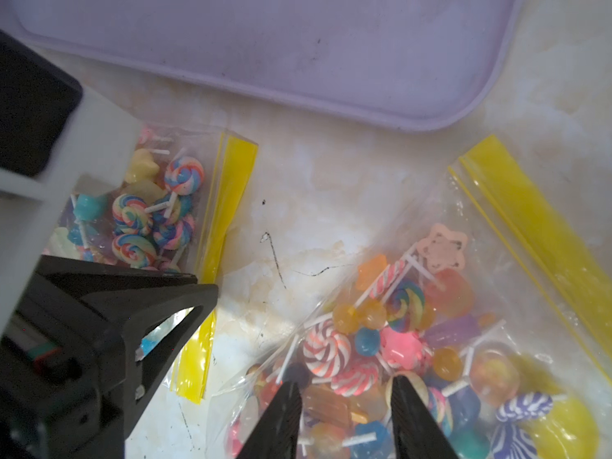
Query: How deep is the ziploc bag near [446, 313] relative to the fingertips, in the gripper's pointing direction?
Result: About 5.7 centimetres
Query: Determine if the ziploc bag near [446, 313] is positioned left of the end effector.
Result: No
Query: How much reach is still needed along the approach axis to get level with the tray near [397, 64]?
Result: About 11.0 centimetres
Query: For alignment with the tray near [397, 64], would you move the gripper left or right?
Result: Right
